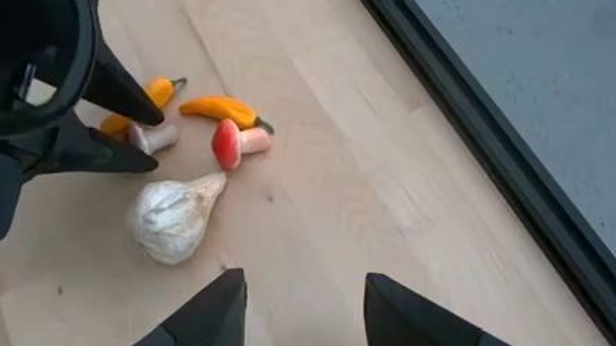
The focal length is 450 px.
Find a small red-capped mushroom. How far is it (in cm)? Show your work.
Position in the image: (233, 142)
Edge pixels: (213, 153), (257, 127)
Apparent size = sqrt((257 - 213)**2 + (153 - 127)**2) = 51 px
Physical size ~ 3.2 cm
Depth = focal length * physical size / apparent size = 450 * 3.2 / 51 = 28.2 cm
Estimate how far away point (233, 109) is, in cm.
28.2
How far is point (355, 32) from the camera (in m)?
0.31
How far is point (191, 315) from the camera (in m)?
0.08
